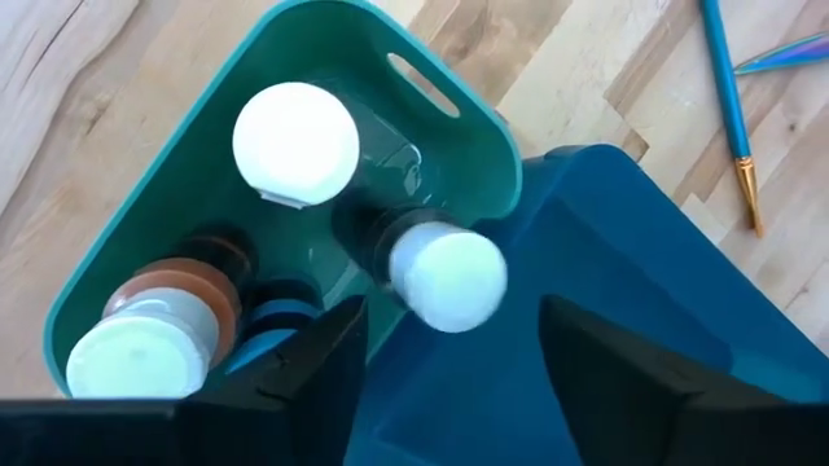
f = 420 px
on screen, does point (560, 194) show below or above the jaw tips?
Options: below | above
above
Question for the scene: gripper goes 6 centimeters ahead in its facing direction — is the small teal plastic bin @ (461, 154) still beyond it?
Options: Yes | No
Yes
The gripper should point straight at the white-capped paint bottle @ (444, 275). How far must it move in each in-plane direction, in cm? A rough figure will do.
Left by 0 centimeters and up by 1 centimeter
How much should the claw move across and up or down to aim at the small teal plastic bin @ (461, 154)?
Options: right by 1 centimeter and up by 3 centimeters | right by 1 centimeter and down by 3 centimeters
right by 1 centimeter and up by 3 centimeters
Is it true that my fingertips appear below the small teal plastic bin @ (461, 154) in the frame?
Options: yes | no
yes
